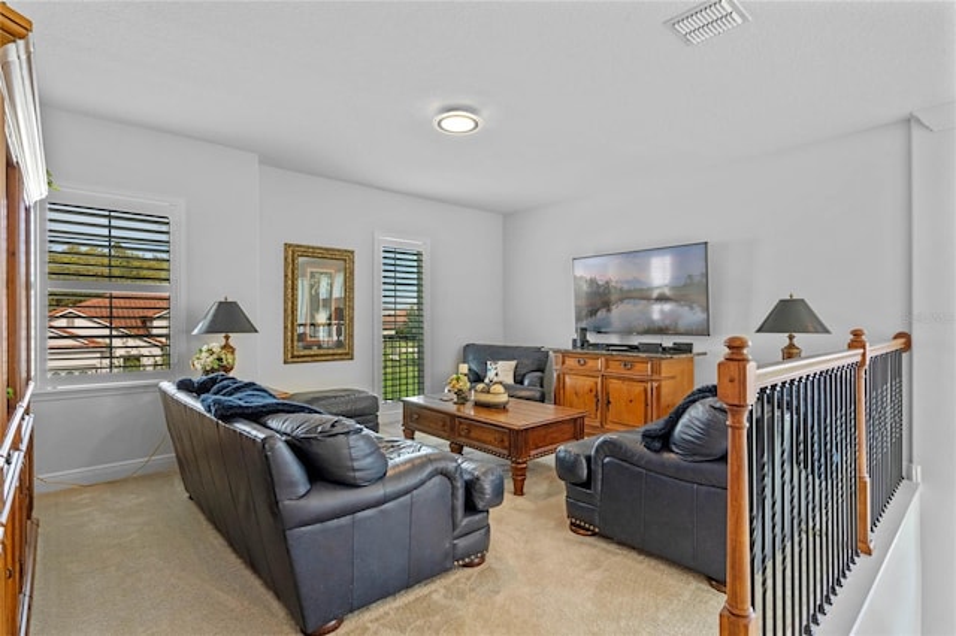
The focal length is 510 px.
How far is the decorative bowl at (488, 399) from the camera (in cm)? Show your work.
Edges: (472, 399), (509, 401)
Real size ≈ 29.9 cm
Size in pixels = √((509 - 472)² + (401 - 399)²) = 37 px
Depth = focal length · real size / size in pixels = 510 · 29.9 / 37 = 412.1 cm
